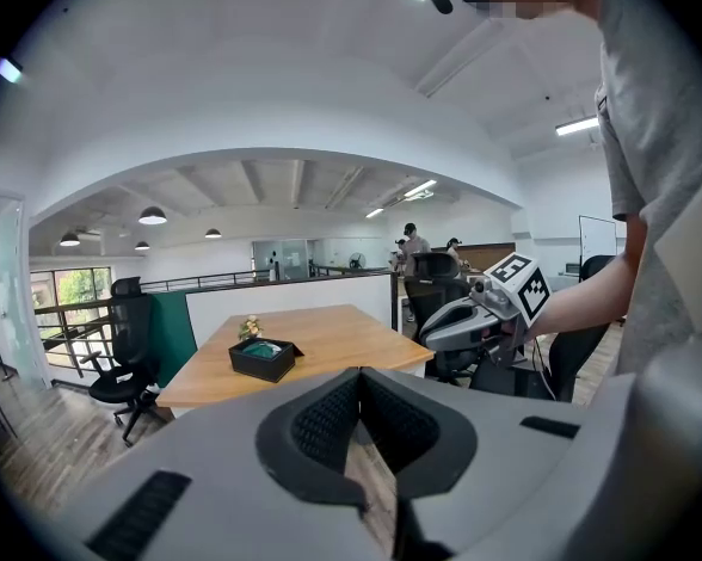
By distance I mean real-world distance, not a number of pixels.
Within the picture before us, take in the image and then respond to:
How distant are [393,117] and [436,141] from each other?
64.6 cm

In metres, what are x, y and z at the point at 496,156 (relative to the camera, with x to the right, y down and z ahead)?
(2.540, -2.169, 2.244)

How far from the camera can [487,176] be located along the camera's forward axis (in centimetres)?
217.0

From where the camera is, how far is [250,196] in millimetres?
5183

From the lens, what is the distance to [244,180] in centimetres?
410.2

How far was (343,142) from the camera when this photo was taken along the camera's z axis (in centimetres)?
146.7

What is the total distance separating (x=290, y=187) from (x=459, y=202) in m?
5.238

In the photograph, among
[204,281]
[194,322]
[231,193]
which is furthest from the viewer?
[204,281]

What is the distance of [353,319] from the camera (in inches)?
45.98

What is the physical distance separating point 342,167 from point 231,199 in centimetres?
387.9

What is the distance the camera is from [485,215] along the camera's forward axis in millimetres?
3618

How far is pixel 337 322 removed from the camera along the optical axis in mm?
1113

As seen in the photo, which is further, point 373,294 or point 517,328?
point 373,294

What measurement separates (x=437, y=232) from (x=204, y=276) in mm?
7899

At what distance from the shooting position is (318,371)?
1.955 ft

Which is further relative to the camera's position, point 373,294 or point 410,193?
point 410,193

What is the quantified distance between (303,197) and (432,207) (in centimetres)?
423.1

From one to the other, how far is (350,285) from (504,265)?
1.385 m

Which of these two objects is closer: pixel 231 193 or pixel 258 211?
pixel 231 193

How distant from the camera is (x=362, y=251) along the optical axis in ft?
21.129

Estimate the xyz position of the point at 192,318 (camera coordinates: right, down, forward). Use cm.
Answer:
(-127.6, 30.9, 117.9)

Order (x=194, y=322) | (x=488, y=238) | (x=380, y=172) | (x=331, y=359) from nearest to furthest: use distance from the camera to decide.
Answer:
(x=331, y=359), (x=194, y=322), (x=488, y=238), (x=380, y=172)

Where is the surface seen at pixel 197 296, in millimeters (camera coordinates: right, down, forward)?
(-1212, 133, 1184)
